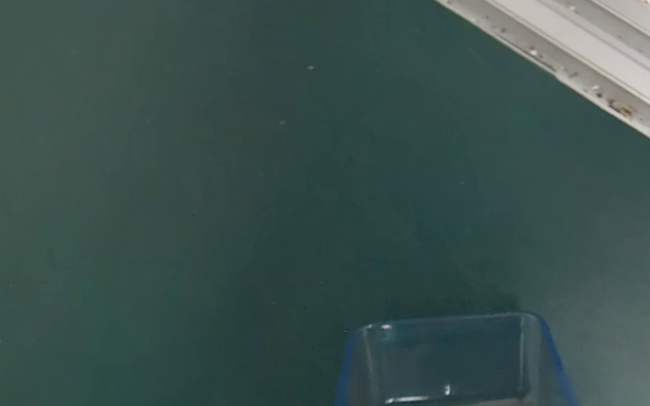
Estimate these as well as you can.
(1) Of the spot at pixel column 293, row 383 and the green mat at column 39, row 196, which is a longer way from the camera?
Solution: The green mat at column 39, row 196
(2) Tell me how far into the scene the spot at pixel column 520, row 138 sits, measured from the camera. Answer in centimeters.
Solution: 14.3 cm
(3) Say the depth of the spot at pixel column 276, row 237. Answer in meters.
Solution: 0.159 m
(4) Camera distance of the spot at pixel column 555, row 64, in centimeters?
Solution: 14.7 cm
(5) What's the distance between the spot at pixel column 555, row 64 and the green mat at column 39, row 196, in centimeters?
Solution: 16.7 cm
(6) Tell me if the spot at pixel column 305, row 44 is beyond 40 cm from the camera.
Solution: No
